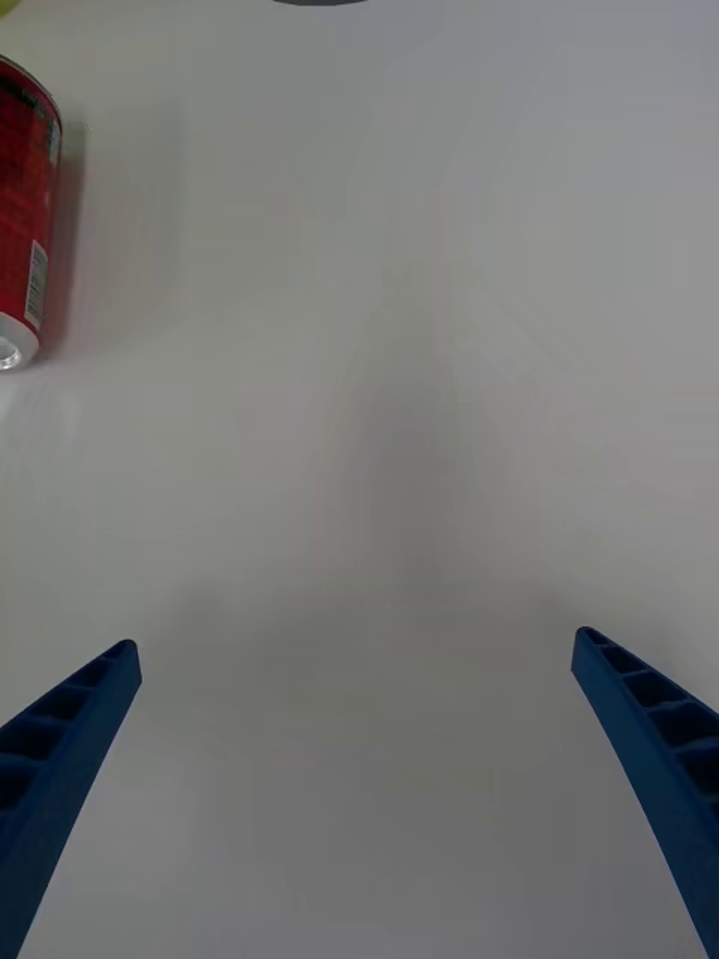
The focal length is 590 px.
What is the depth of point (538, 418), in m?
0.205
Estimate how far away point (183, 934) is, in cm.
17.5
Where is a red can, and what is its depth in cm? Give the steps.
Location: (30, 131)
Edges: (31, 75), (31, 360)
Span in pixels = 360 - 75 = 285 px
Actual span ~ 10.6 cm
Distance = focal length * actual span / span in pixels = 590 * 10.6 / 285 = 21.9 cm
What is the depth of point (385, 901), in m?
0.173
